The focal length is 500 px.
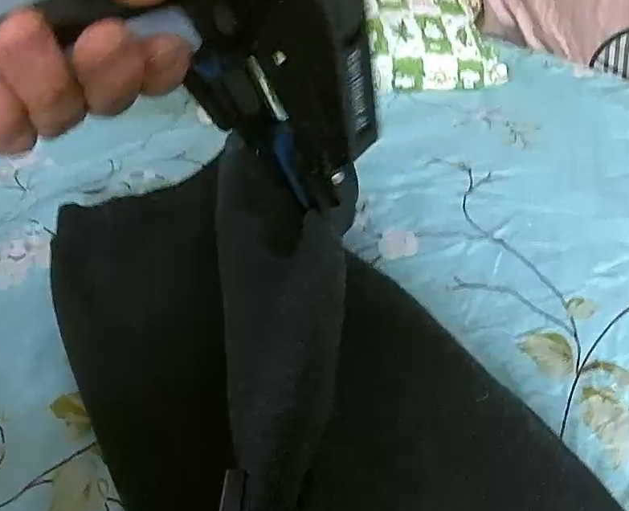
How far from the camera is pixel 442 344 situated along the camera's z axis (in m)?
0.194

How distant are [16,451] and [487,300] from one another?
250 mm

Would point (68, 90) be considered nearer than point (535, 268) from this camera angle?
Yes

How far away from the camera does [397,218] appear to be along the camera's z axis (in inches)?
12.62

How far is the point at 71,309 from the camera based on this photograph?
8.93 inches

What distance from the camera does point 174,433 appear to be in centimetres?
17.4

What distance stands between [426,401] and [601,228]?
21.5 centimetres

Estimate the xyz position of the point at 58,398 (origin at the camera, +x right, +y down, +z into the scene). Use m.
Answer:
(-0.123, 0.065, 0.207)

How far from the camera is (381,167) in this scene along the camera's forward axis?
37.6 cm

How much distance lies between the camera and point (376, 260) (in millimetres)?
290

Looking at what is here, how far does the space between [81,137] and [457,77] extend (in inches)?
15.85

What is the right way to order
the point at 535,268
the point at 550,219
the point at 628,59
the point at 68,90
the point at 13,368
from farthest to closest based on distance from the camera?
the point at 628,59 → the point at 550,219 → the point at 535,268 → the point at 13,368 → the point at 68,90

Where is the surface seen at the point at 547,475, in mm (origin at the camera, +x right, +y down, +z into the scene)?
(88, 75, 154)

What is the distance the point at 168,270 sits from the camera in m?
0.235

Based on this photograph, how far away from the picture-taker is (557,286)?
0.261 meters

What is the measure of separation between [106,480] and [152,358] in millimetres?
56

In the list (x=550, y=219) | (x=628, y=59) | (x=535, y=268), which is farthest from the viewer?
(x=628, y=59)

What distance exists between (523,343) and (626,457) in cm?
7.8

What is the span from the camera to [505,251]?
11.34 inches

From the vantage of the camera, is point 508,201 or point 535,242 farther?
point 508,201

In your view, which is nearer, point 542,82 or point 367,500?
point 367,500

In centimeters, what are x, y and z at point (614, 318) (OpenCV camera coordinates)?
(16.9, 2.6, 24.0)

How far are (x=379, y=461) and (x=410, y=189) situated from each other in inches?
8.99
